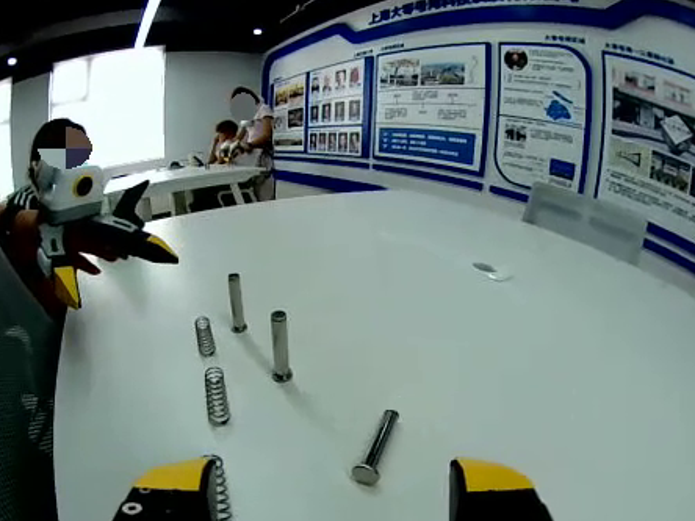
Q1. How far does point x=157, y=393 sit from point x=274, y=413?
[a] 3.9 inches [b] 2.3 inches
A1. a

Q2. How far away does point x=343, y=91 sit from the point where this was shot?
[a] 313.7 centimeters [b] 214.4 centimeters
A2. a

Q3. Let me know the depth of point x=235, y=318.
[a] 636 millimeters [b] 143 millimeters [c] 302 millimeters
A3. c

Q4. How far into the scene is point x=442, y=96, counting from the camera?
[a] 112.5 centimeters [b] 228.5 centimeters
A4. b

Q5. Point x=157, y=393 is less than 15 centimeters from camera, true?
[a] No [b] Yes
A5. a

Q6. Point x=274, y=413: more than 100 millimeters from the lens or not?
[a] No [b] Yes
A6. b

